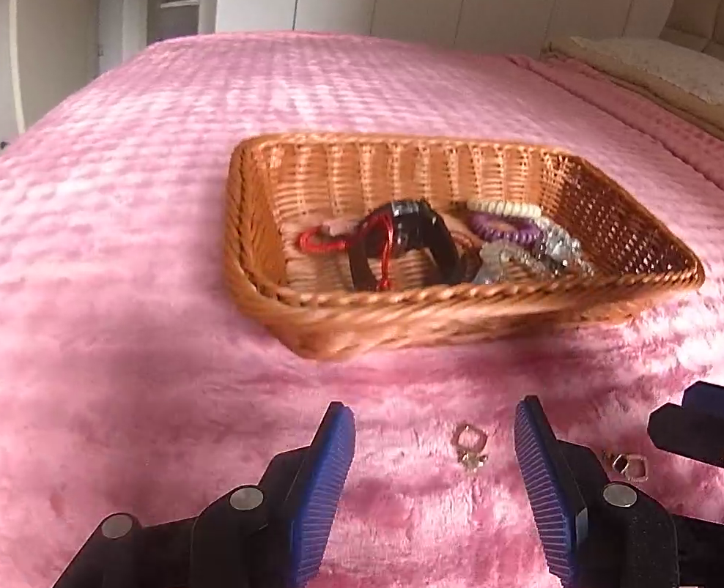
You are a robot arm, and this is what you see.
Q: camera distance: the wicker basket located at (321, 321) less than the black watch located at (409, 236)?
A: yes
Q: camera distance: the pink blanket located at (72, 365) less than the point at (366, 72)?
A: yes
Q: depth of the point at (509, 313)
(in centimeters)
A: 19.1 cm
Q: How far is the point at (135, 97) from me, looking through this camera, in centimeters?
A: 58.3 cm
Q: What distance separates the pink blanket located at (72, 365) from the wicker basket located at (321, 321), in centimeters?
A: 14.7 cm
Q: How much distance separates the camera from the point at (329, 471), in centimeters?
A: 9.7 cm
